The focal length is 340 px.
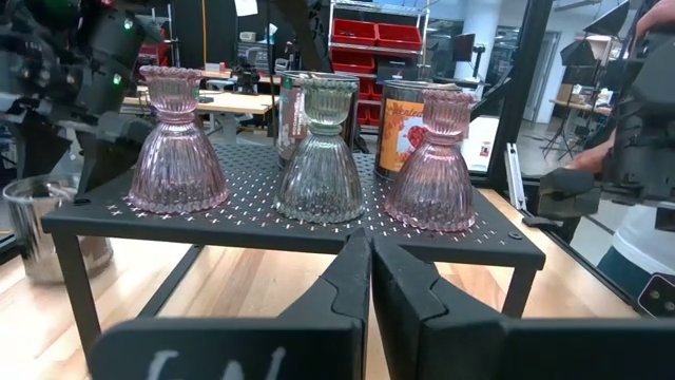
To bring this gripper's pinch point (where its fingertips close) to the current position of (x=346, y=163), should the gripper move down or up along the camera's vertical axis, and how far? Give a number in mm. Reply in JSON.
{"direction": "up", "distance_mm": 40}

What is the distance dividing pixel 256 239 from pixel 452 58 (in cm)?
387.7

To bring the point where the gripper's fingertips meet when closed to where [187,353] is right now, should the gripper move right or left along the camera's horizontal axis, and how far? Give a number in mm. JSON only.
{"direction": "left", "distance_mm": 26}

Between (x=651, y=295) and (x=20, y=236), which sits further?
(x=651, y=295)

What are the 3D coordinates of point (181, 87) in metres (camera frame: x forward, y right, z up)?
(0.215, -0.100, 0.067)

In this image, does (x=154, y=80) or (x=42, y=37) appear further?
(x=42, y=37)

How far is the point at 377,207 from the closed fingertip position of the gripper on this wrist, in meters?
0.152

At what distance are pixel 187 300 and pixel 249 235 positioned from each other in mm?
187

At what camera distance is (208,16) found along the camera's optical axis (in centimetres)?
346.5

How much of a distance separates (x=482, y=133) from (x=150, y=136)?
0.677 metres

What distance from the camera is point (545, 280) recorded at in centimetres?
43.2

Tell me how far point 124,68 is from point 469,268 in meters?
0.462

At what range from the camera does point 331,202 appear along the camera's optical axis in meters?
0.229

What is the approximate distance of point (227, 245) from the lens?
0.211 metres

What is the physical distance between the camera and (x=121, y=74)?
352 mm

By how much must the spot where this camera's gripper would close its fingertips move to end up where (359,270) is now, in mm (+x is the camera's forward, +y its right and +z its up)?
(-31, -6, 1)

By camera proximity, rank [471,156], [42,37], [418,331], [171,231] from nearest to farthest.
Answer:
[418,331] < [171,231] < [42,37] < [471,156]

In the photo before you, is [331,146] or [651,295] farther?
[651,295]

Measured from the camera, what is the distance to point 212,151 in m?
0.242

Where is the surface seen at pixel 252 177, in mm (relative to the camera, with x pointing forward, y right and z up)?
(302, -78, 14)

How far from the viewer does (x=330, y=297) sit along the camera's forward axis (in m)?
0.066

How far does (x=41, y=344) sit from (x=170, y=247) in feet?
0.541

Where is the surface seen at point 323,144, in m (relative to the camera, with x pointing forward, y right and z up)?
(0.231, -0.012, 0.034)

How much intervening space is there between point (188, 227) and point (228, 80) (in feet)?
7.986

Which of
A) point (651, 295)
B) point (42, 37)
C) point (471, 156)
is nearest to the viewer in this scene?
point (42, 37)

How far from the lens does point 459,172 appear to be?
0.762 feet

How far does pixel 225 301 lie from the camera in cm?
35.0
